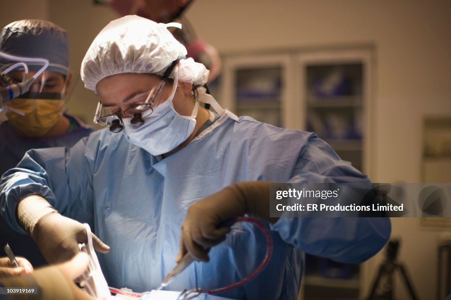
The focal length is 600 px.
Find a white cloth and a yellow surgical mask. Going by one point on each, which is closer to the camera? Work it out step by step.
White cloth: pixel (137, 53), depth: about 132.6 cm
Yellow surgical mask: pixel (35, 115), depth: about 146.6 cm
Compare the depths: 132.6 < 146.6
Closer: white cloth
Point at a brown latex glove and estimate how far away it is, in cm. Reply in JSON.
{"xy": [219, 213], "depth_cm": 119.6}
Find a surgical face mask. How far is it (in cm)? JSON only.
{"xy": [162, 128], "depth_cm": 143.1}
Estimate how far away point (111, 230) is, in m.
1.412
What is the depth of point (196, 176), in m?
1.396
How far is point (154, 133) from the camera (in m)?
1.430
